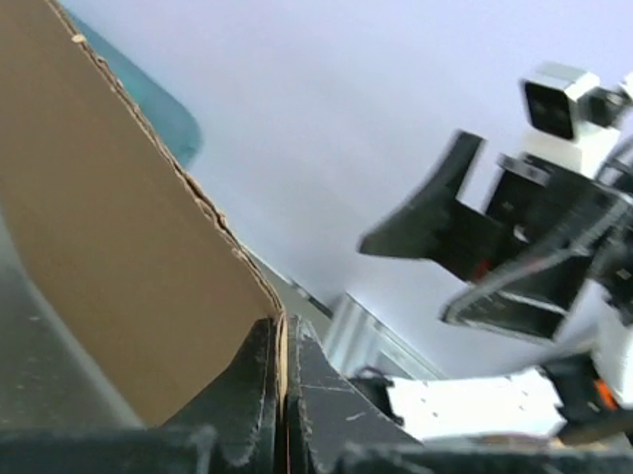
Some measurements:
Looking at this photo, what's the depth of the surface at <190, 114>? about 33.9 inches
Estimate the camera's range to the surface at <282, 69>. about 31.3 inches
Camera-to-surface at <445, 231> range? about 17.2 inches
